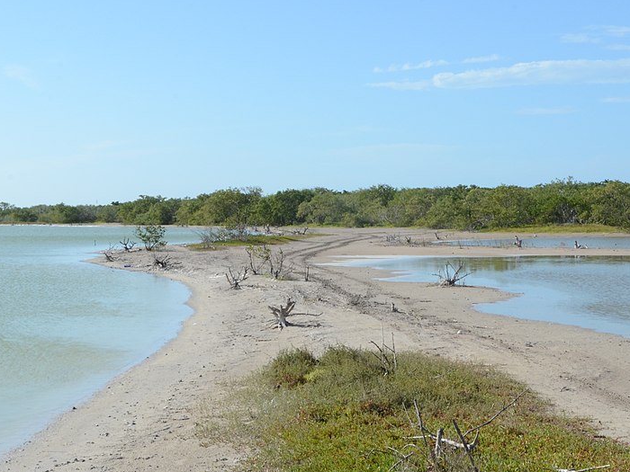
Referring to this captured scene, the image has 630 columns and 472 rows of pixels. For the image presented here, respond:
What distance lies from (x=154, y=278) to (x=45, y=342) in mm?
23086

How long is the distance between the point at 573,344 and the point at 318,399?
1057 cm

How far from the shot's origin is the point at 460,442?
25.5 ft

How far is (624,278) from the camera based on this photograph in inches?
1576

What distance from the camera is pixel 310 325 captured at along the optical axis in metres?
22.1

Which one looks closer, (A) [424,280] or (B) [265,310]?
(B) [265,310]

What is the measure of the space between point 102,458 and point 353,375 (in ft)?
13.6

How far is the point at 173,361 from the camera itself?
1818 centimetres

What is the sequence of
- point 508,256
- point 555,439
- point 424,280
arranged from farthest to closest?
point 508,256, point 424,280, point 555,439

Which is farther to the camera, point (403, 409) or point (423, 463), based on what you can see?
point (403, 409)

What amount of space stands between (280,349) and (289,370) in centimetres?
447

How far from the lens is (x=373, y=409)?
35.2ft

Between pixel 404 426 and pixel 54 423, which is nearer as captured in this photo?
pixel 404 426

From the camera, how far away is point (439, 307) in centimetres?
2734

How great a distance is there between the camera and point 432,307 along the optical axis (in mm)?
27607

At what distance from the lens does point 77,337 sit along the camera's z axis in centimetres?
2287

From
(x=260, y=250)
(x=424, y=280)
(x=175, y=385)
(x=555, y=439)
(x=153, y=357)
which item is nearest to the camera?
(x=555, y=439)

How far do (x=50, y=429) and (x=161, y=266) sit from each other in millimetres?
37759

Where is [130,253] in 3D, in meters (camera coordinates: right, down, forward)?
(-14.74, 1.41, 61.74)

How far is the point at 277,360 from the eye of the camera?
569 inches

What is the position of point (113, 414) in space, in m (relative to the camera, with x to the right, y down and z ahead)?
(-3.41, 3.05, 13.10)

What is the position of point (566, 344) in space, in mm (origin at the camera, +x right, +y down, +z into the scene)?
(6443, 2801, 19617)

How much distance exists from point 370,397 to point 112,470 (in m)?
3.69
